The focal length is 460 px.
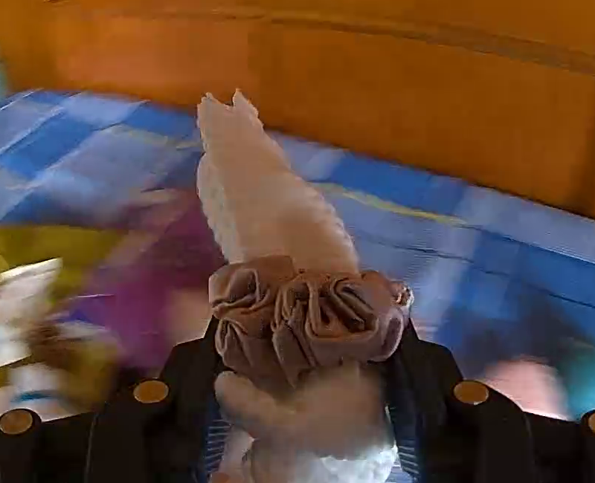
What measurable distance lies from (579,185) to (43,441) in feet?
1.592

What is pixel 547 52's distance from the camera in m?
0.337

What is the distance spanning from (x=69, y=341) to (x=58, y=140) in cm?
40.4

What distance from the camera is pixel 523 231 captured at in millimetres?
397

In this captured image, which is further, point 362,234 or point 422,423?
point 362,234

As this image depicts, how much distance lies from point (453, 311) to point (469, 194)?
0.148m

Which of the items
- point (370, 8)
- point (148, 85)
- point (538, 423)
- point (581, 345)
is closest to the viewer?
point (538, 423)

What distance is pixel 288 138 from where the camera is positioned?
21.24 inches

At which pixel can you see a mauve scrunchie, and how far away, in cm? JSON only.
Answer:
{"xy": [305, 319], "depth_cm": 9.1}

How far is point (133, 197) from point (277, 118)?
0.670 ft

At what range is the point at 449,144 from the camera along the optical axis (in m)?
0.459

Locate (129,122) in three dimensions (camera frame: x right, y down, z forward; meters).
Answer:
(-0.248, -0.168, 0.621)

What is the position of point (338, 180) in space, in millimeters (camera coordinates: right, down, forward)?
(43, -63, 474)

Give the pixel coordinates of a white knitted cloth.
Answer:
[266,184]

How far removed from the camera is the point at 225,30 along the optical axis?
1.663 feet

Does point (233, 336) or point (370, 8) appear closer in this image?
point (233, 336)

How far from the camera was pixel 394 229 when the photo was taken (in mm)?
418

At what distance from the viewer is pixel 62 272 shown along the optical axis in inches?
15.29

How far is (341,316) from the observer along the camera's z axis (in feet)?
0.303
